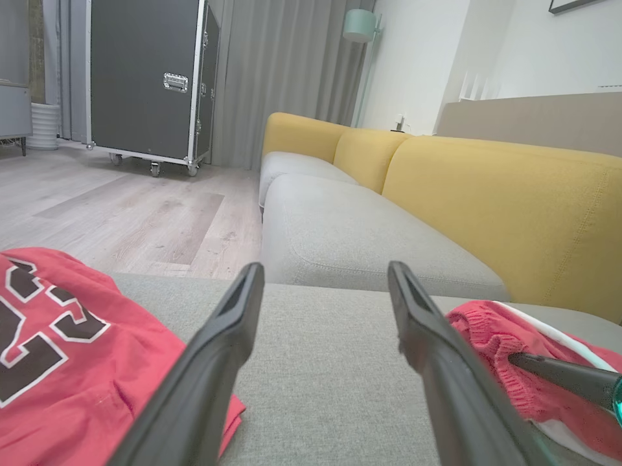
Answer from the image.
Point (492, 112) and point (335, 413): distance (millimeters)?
It comes to 1608 mm.
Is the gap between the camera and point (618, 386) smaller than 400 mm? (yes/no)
yes
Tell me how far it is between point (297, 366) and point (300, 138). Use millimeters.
Around 2649 mm.
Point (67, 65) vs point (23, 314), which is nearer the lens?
Point (23, 314) is closest.
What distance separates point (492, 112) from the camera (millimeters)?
The camera is 1433 mm from point (492, 112).
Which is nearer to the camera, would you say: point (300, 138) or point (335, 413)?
I'd say point (335, 413).
